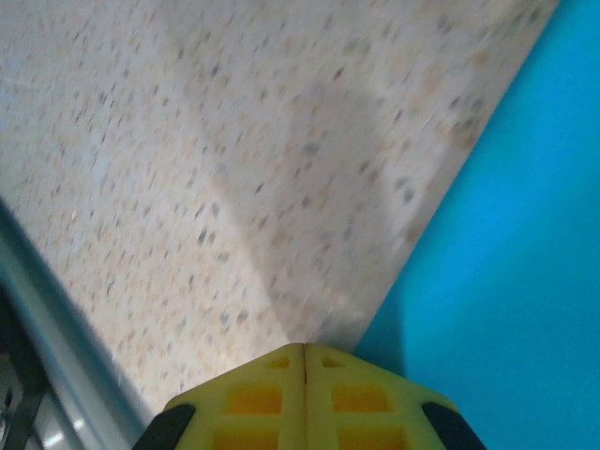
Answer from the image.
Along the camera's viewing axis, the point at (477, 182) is 7cm out.
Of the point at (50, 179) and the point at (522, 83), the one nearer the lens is the point at (522, 83).
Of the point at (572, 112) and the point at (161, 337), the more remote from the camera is the point at (161, 337).
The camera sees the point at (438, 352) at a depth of 7cm.
